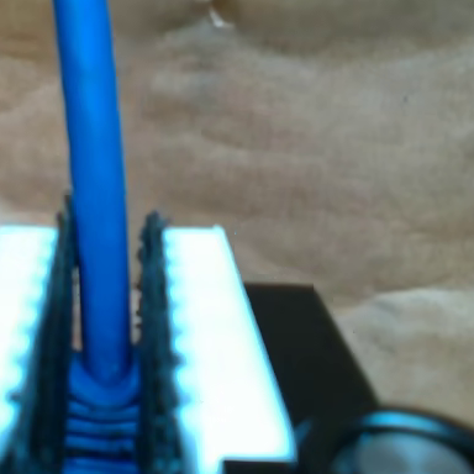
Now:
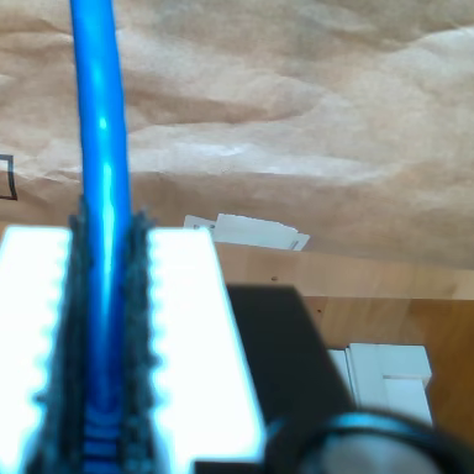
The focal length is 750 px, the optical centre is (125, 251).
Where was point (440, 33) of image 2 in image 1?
[392, 294]
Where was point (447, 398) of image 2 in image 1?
out of view
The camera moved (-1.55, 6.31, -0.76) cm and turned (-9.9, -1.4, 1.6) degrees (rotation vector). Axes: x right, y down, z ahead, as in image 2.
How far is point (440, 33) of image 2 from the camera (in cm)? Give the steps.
In image 1: (392, 294)
Lens distortion: small
Without the rotation = (392, 294) rotated by (9.9, 1.4, -1.6) degrees = (414, 156)
Shift in y = 156 - 33 = 123 px
Pixels from centre = 156 - 251 = -95 px
Depth = (focal length * move down - pixels from centre * move ahead) / shift = (750 * 6.31 - (-95) * (-0.76)) / 123 = (4732.5 - 72.2) / 123 = 4660.3 / 123 = 37.9 cm
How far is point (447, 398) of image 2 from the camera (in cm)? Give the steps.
In image 1: out of view, so can't triangulate
Depth: about 206.4 cm
